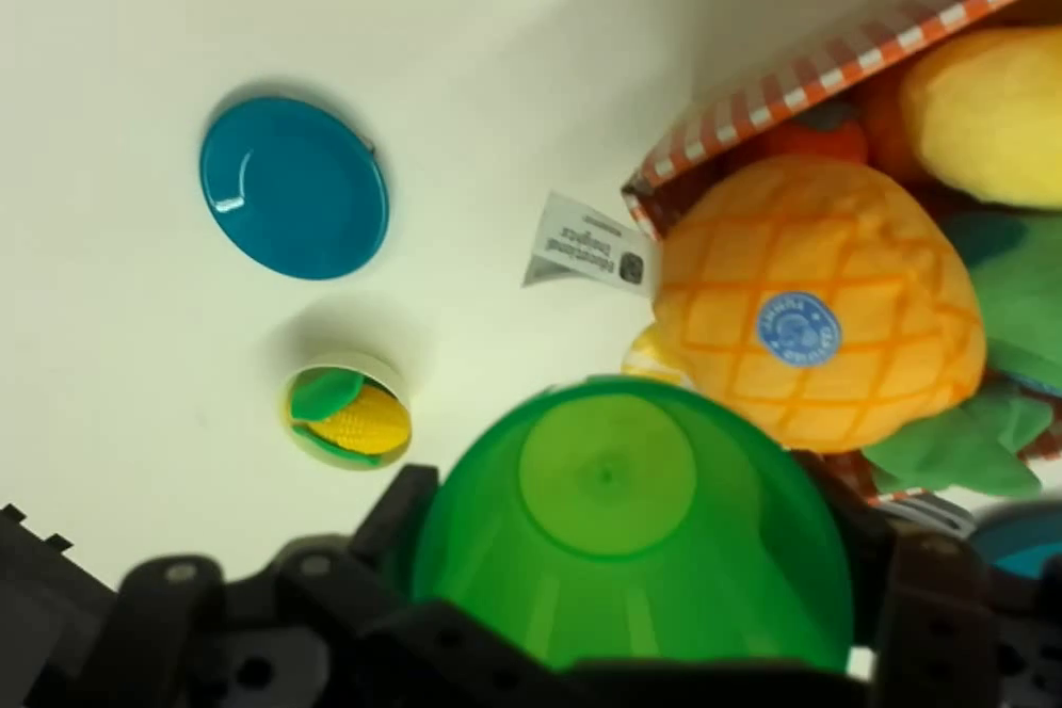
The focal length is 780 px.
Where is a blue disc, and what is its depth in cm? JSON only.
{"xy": [292, 182], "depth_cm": 39.7}
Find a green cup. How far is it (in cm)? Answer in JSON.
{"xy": [628, 540], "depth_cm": 18.2}
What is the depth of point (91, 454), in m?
0.587
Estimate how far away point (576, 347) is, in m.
0.435
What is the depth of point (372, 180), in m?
0.384
